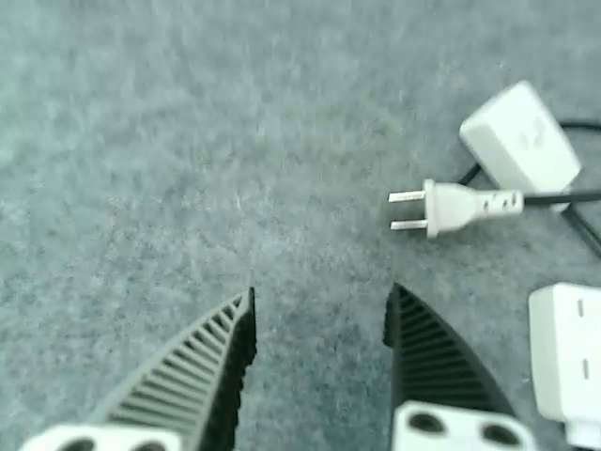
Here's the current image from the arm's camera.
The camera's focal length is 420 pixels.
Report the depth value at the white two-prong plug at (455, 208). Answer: about 17.6cm
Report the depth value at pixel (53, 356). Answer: about 15.8cm
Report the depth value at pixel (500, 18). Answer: about 24.7cm
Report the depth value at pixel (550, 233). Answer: about 19.2cm
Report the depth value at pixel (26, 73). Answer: about 20.9cm
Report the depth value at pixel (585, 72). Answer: about 23.4cm
